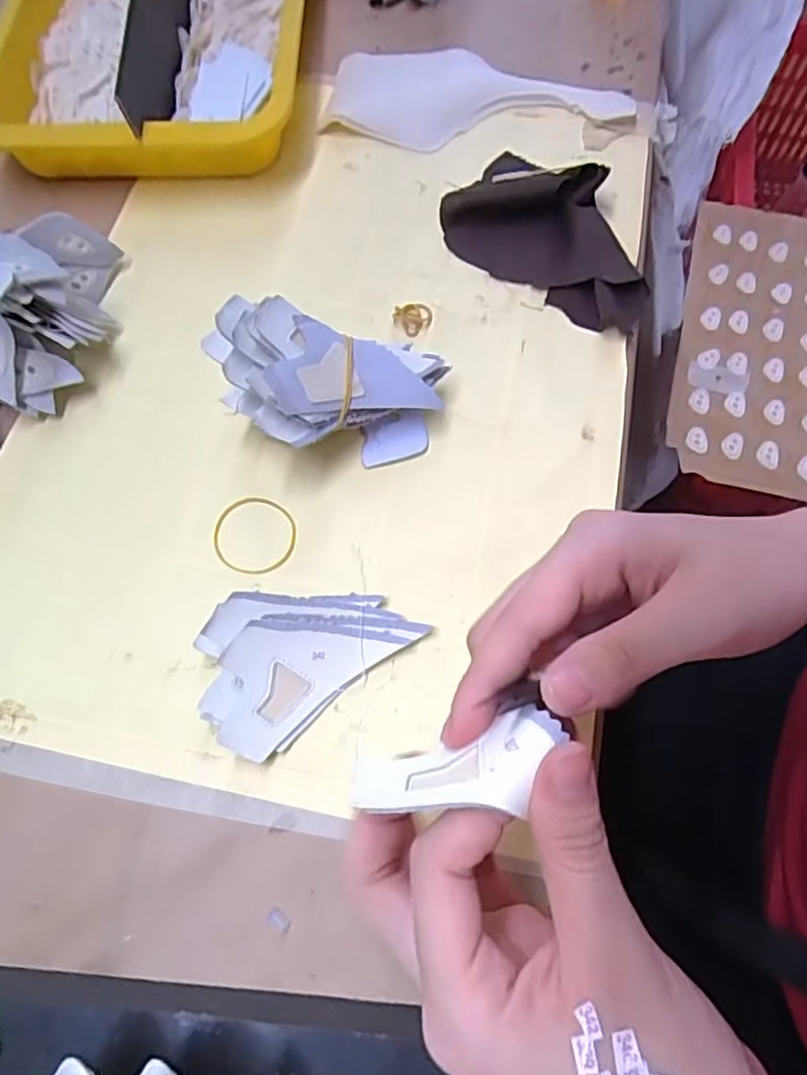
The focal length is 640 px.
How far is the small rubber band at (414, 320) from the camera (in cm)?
35.6
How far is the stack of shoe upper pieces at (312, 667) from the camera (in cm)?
28.2
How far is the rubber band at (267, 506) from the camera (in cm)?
31.1
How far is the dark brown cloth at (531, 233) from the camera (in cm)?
36.3
